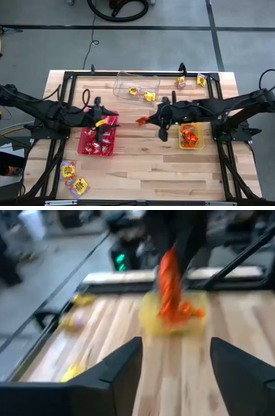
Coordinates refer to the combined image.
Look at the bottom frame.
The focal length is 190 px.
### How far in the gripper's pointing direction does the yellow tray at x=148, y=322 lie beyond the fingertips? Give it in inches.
15.0

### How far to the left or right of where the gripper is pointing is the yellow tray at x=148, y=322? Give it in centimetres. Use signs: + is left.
4.7

